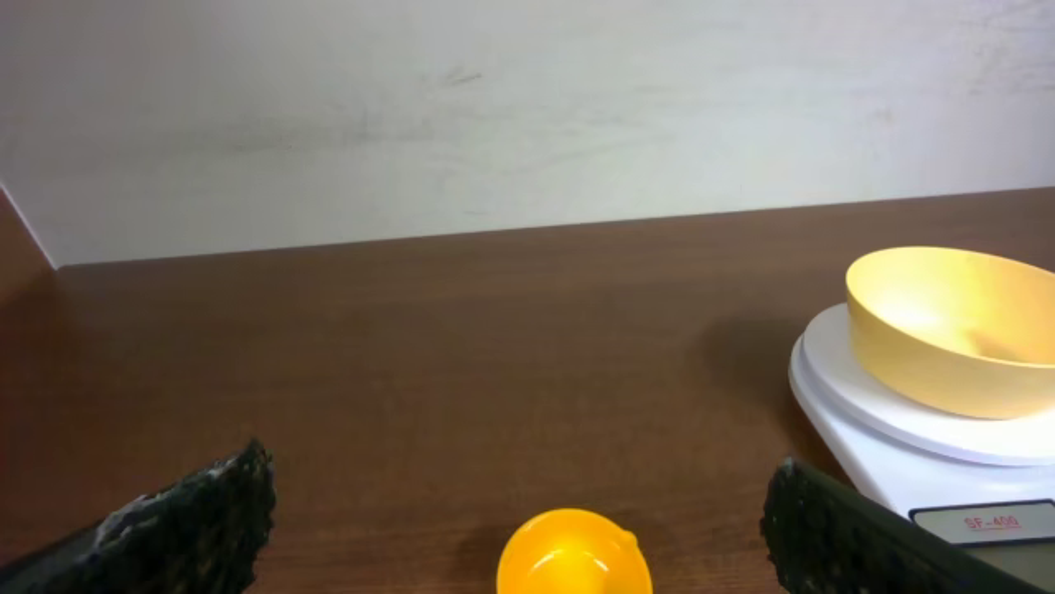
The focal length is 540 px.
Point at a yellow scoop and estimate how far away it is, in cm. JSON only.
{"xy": [576, 555], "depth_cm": 24.1}
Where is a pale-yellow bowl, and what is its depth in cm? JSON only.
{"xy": [956, 327], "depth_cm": 32.7}
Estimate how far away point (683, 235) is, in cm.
58.1
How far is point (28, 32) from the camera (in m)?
0.504
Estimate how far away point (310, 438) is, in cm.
35.3
